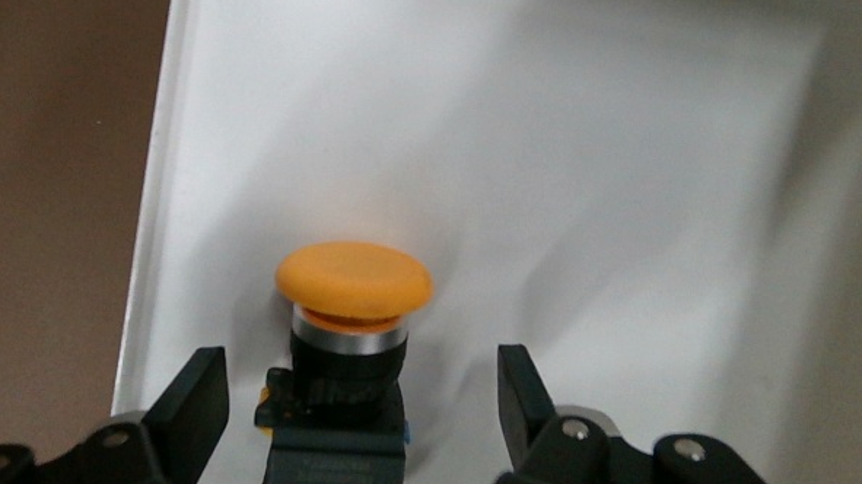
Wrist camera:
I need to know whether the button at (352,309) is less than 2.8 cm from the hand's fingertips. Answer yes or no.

No

